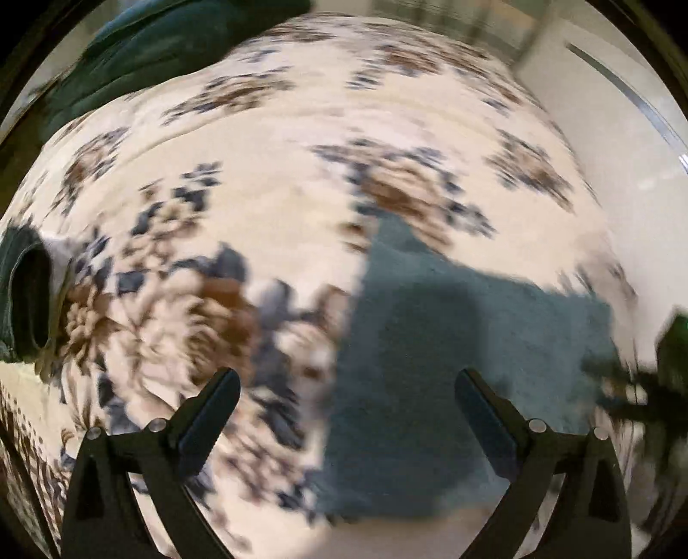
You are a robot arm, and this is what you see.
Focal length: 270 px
Is the point at pixel <430, 344> or is pixel <431, 243> the farther one from the camera?
In this photo, of the point at pixel <430, 344> and pixel <431, 243>, the more distant one is pixel <431, 243>.
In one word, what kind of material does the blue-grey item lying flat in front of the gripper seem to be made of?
Fabric
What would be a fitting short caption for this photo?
Gripper above a flowery bedspread
What is the depth value of the bed at pixel <275, 206>?
In this image, the depth of the bed at pixel <275, 206> is roughly 10.8 in.
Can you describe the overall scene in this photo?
A wide-angle camera looks down at a cream bedspread printed with brown and dark blue flowers. A blue-grey piece of cloth lies spread out on it, and other dark fabric items sit near the left side and the top left. Two dark gripper fingers reach in from the bottom of the view.
